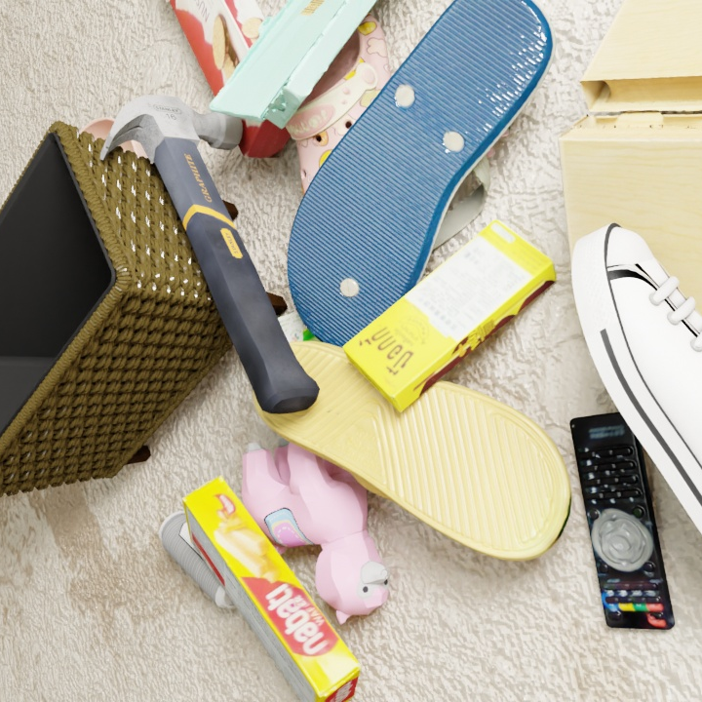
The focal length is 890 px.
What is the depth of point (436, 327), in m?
0.622
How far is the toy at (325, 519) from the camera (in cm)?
73.7
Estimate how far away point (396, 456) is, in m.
0.625
